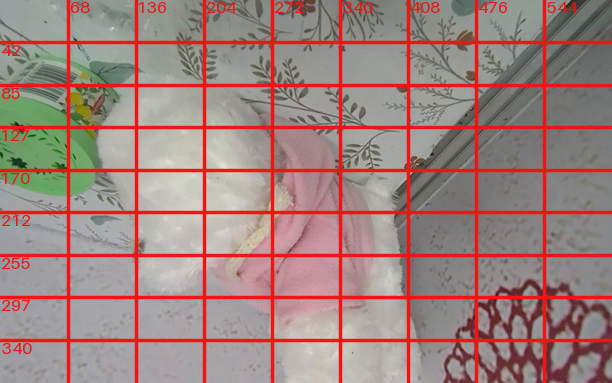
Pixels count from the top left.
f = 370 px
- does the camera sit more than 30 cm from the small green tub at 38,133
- no
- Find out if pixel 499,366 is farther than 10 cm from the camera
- yes
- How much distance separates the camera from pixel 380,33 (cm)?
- 21.2 cm
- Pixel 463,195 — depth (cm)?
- 33.6 cm
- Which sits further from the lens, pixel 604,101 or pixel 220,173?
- pixel 604,101
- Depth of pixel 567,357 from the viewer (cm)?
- 21.7 cm
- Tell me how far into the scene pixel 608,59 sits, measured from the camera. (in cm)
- 23.8 cm
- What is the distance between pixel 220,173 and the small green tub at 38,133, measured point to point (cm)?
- 12.3 cm
